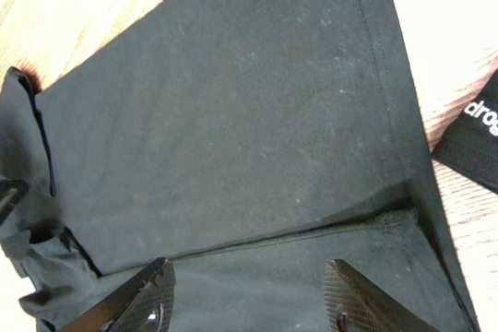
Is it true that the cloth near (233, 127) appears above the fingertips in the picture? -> Yes.
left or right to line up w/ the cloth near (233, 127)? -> Left.
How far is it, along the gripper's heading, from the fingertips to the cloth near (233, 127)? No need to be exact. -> 17 centimeters.
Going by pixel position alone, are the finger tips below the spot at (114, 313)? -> No.
